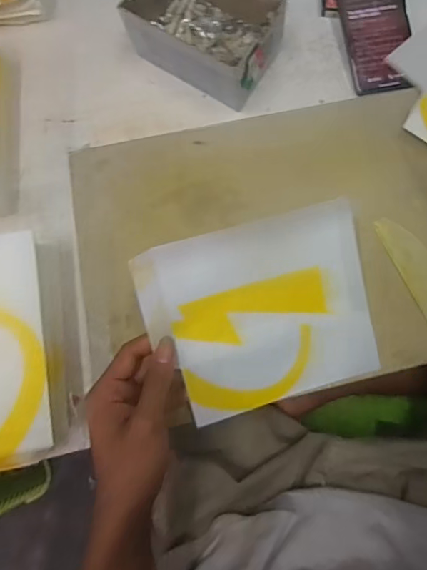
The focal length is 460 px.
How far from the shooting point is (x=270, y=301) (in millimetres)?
410

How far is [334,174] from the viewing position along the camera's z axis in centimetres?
45.2

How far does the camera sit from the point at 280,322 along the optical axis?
0.418 m

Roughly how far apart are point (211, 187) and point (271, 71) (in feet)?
0.499

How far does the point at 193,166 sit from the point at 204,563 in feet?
1.291

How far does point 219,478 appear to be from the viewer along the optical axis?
0.505m

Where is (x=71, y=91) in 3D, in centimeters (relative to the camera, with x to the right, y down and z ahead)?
(-15.7, -21.6, 50.3)

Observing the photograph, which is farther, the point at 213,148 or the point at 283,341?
the point at 213,148

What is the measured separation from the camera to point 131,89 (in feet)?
1.618

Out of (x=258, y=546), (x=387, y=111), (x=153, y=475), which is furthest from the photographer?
(x=258, y=546)

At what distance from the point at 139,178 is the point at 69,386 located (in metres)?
0.207

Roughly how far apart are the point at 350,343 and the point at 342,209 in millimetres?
128

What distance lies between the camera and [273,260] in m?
0.397

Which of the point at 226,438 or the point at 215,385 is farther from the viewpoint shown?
the point at 226,438

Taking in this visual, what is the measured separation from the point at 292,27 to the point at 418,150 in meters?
0.203

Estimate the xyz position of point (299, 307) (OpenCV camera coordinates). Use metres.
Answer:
(0.078, 0.018, 0.415)

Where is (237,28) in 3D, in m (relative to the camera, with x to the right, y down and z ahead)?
(0.025, -0.282, 0.466)

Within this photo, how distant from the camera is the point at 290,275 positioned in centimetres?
40.4

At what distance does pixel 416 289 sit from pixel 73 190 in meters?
0.363

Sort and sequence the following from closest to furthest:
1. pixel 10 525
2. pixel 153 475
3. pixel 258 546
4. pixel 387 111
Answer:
pixel 153 475 < pixel 387 111 < pixel 258 546 < pixel 10 525

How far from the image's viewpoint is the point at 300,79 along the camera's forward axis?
0.476 metres

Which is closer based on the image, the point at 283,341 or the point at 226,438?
the point at 283,341

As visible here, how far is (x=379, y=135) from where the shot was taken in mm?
441
